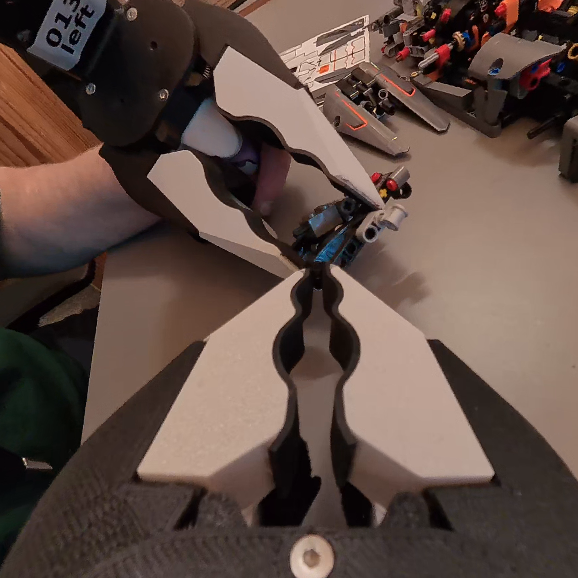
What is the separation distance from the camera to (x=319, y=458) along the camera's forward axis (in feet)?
0.541

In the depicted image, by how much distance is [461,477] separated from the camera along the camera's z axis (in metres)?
0.060

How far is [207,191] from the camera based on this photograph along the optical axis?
0.180 metres

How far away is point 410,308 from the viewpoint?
188 millimetres

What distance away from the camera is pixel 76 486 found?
6.3cm

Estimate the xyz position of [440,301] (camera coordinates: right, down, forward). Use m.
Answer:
(0.079, 0.007, 0.183)

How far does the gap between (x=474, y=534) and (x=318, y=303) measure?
165 millimetres

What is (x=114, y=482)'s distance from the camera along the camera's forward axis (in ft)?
0.207

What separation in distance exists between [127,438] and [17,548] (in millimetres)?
20

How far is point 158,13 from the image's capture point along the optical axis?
0.183 meters

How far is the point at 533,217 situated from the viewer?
0.610ft

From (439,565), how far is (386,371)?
0.135ft

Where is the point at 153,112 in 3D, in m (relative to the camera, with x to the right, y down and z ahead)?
(-0.063, -0.083, 0.186)

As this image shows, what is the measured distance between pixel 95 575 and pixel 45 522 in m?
0.016

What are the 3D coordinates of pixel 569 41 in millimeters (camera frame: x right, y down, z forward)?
(160, -139, 203)

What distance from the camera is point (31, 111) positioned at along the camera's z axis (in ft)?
2.034
